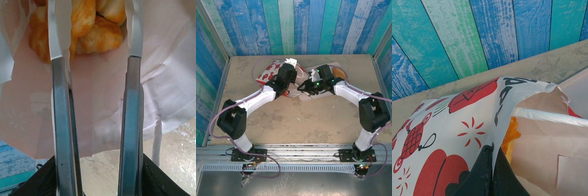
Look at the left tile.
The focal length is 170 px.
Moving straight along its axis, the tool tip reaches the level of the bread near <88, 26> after 15 centimetres.
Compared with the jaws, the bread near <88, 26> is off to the left.
